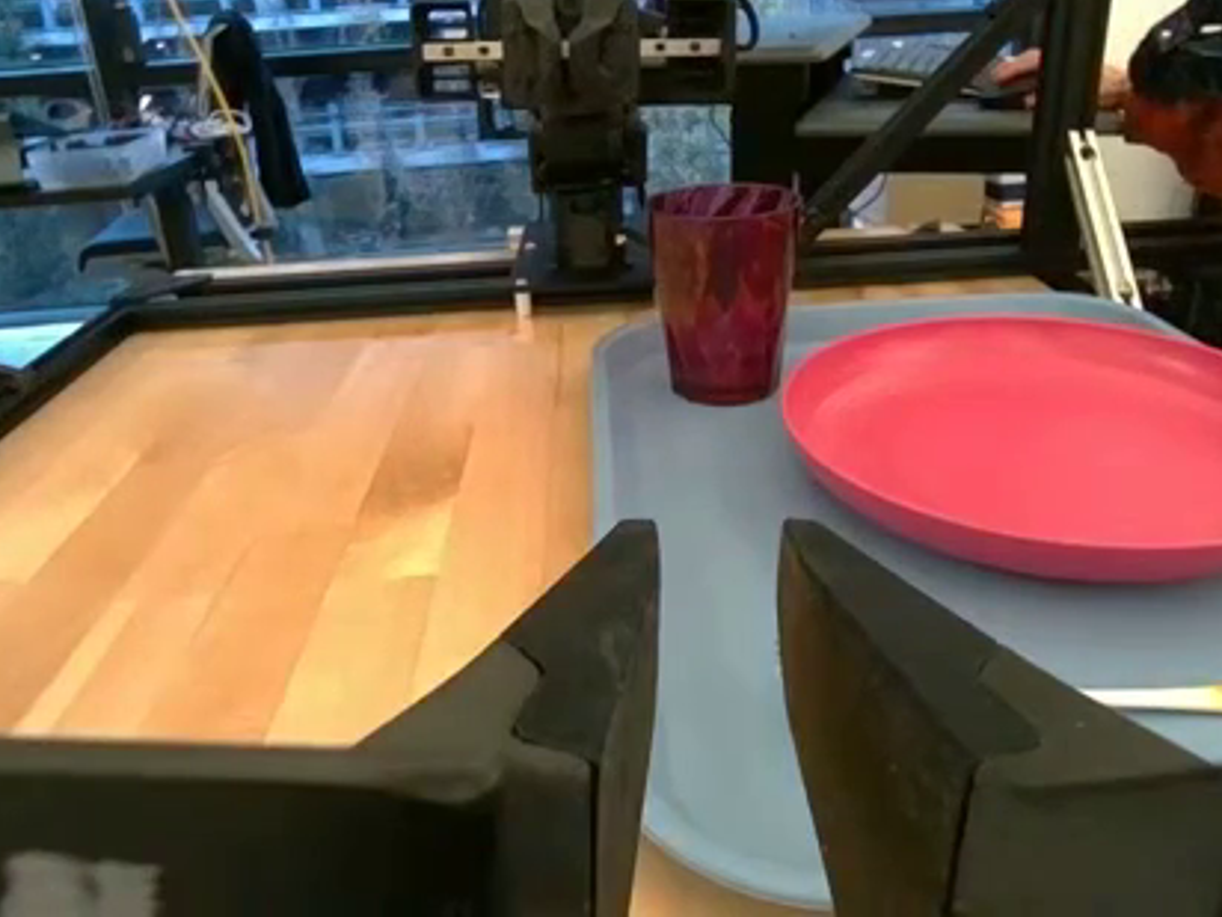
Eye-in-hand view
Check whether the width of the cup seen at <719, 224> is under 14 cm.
Yes.

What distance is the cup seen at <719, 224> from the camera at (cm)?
Approximately 51.7 cm.

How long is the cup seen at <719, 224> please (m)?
0.133 m.

